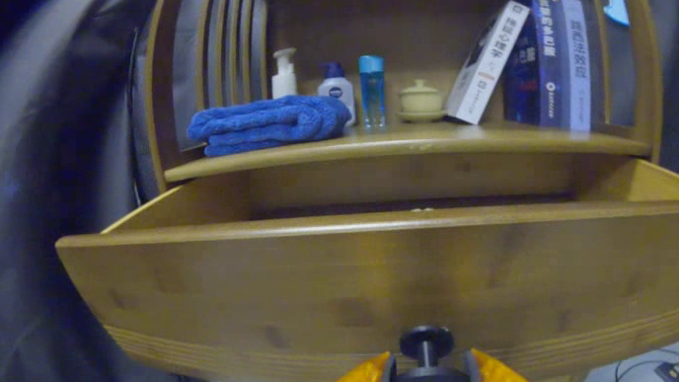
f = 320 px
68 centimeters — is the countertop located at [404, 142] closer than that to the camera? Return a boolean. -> True
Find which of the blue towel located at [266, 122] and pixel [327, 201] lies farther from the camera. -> Pixel [327, 201].
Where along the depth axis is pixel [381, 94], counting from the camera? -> 52.6 centimeters.
